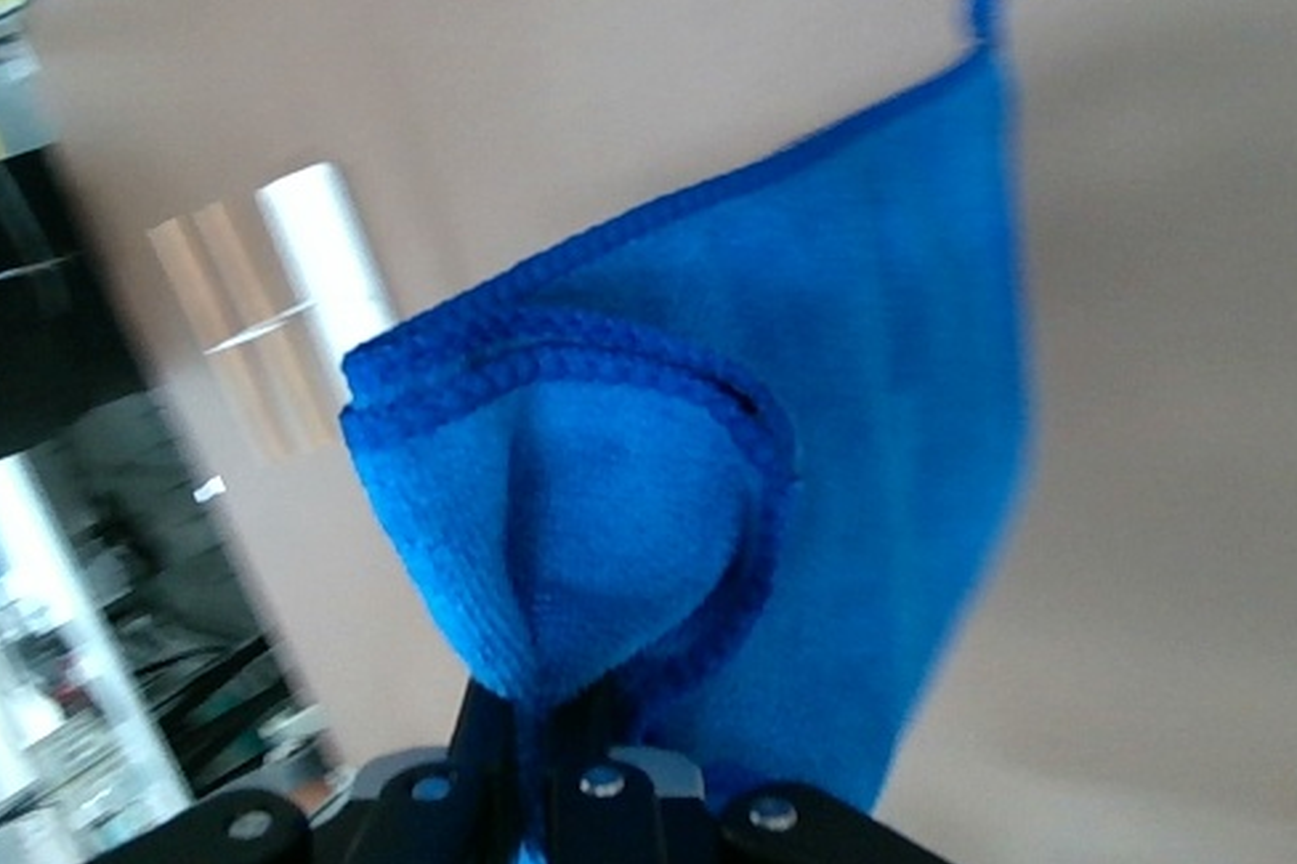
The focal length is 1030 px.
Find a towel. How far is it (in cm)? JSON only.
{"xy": [695, 461], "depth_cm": 15.4}
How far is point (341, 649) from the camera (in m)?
1.37
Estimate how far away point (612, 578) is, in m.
0.15
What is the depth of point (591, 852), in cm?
10.0
